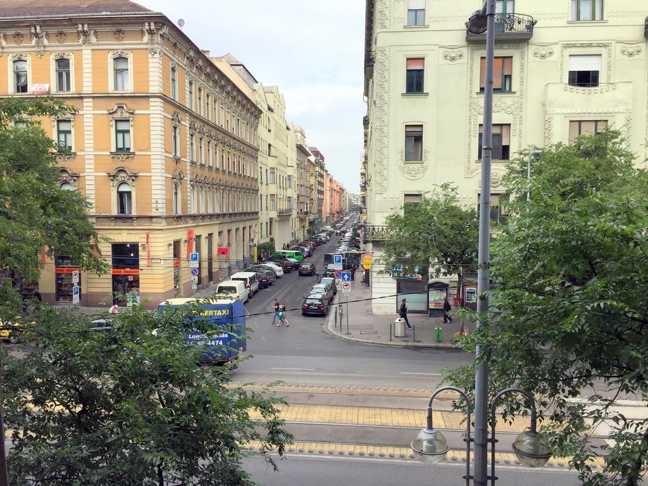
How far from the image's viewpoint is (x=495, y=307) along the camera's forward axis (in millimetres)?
7180

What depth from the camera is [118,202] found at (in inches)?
1216

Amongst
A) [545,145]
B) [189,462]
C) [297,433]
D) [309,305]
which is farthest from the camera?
[309,305]

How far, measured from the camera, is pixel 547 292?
681 centimetres

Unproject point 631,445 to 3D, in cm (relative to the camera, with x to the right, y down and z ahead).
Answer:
(359, 236, 568)

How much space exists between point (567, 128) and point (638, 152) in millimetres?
4037

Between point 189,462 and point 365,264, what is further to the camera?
point 365,264

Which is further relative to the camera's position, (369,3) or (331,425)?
(369,3)

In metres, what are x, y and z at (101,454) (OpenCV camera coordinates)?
(-2.80, 2.66, 6.13)

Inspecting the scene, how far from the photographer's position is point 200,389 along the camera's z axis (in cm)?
640

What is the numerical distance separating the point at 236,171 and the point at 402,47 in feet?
84.3

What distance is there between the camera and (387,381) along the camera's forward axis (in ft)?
57.3

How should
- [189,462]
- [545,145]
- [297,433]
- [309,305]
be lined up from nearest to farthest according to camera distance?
1. [189,462]
2. [297,433]
3. [545,145]
4. [309,305]

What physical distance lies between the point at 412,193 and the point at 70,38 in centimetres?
2304

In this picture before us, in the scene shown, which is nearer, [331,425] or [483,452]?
[483,452]

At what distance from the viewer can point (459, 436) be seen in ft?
42.4

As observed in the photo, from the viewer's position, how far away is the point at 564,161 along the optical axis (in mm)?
19375

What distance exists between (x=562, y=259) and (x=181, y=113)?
1264 inches

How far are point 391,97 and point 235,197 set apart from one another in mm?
24861

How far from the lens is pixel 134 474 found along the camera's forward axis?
5637 millimetres

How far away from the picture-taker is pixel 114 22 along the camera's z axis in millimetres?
29609

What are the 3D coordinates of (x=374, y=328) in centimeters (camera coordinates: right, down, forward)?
(278, 468, 2655)

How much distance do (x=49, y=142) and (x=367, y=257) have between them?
21.3 meters
